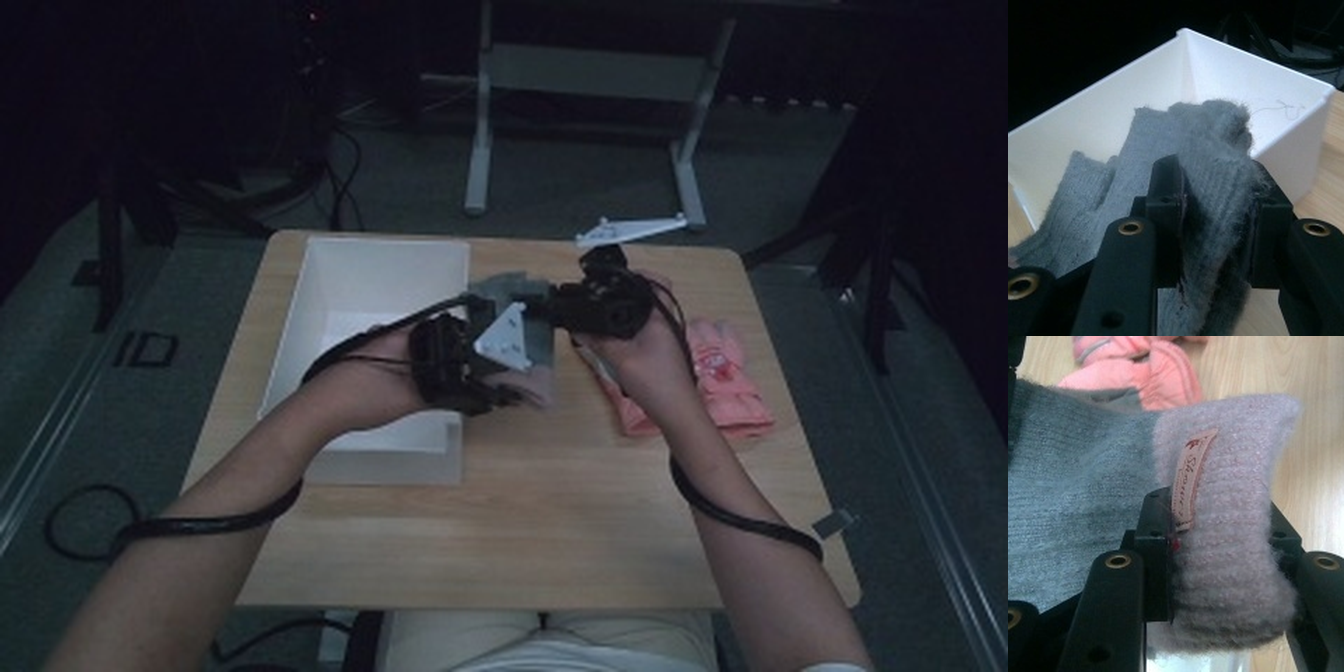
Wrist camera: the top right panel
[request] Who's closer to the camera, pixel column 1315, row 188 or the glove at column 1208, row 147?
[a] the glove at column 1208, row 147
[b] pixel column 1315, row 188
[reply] a
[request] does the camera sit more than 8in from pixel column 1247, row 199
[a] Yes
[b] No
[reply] b
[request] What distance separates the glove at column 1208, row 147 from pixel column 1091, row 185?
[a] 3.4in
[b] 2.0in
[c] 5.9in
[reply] a
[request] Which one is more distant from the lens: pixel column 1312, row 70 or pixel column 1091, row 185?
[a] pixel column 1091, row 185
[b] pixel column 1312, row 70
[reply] b
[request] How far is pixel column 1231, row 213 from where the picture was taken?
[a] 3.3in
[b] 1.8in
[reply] a
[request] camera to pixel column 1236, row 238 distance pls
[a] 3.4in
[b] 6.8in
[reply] a
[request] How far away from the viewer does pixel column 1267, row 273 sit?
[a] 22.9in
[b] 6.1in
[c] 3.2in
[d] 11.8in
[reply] c
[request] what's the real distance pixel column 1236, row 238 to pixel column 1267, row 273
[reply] 0.5in
